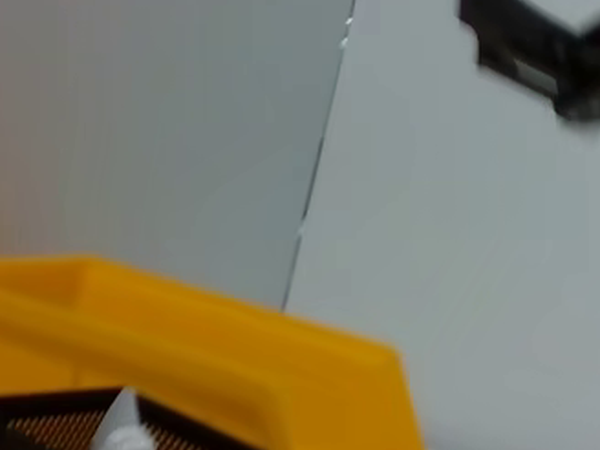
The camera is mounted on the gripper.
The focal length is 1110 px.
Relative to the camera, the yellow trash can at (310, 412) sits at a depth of 53.6cm.
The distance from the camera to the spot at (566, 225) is 82.6cm.
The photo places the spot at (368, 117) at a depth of 87.8cm.
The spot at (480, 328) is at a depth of 84.8cm.
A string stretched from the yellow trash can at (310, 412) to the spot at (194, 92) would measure 25.4cm.
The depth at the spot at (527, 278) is 83.5cm.
